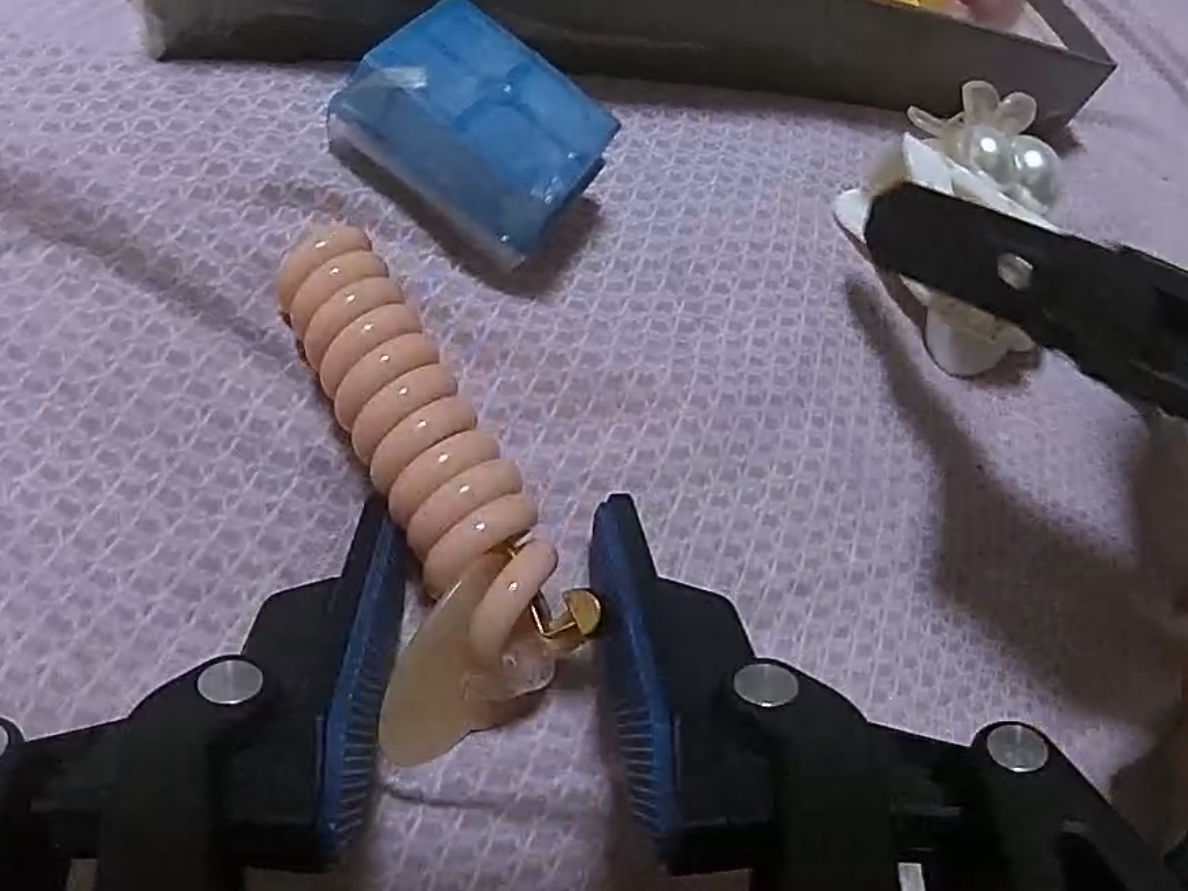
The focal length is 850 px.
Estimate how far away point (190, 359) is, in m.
0.122
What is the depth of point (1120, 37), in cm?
35.3
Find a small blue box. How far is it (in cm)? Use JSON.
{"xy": [452, 103], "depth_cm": 13.7}
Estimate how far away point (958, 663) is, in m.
0.132
